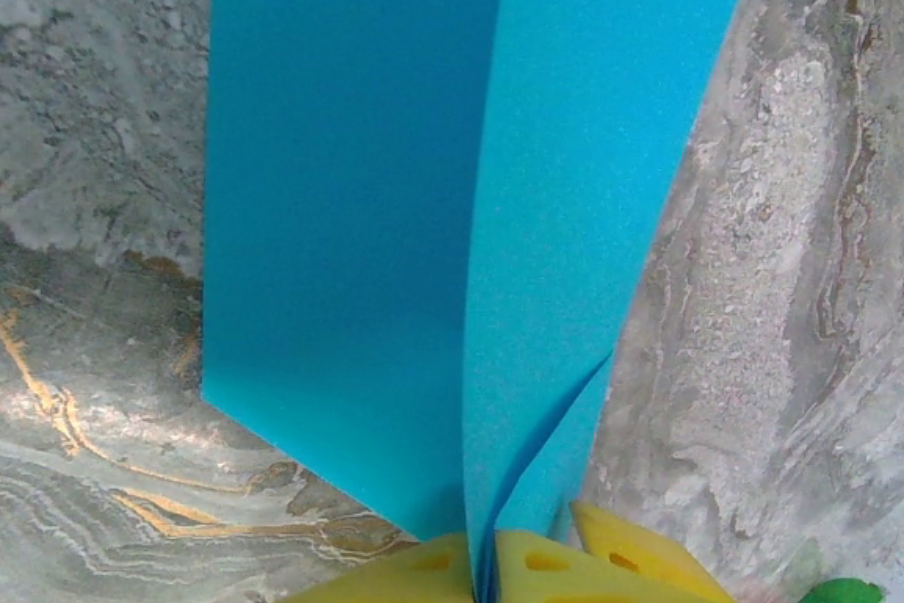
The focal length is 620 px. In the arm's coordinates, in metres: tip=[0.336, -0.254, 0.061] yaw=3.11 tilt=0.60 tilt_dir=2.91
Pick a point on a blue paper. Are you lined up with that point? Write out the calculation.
Blue paper: pixel (359, 113)
Spot straight below the gripper: (360, 408)
Gap right in the picture ≈ 0.001 m
Gap up in the picture ≈ 0.060 m
Picture right, in the arm's axes = (cos(yaw), sin(yaw)) = (cos(3.11), sin(3.11)) = (-1.000, 0.032)
Picture up, in the arm's axes = (-sin(yaw), cos(yaw)) = (-0.032, -1.000)
Move = gap right · picture right + gap up · picture up = 0.001 · (-1.000, 0.032) + 0.060 · (-0.032, -1.000) = (-0.003, -0.060) m
Goal = tip + move = (0.336, -0.254) + (-0.003, -0.060) = (0.333, -0.314) m
Distance to move = √((-0.003)² + (-0.060)²) = 0.060 m
Lined up (within 0.02 m)? 0.060 ≥ 0.02, so no
